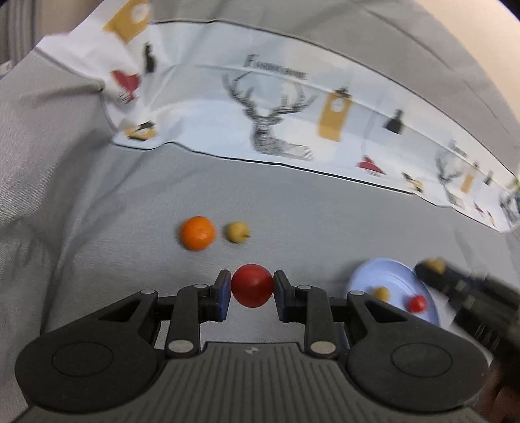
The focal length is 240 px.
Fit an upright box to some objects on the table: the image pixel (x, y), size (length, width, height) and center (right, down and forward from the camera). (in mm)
1. orange fruit: [197, 233], [35, 34, 28], [-71, 28, 268] mm
2. yellow-green fruit: [237, 232], [25, 21, 18], [-27, 28, 293] mm

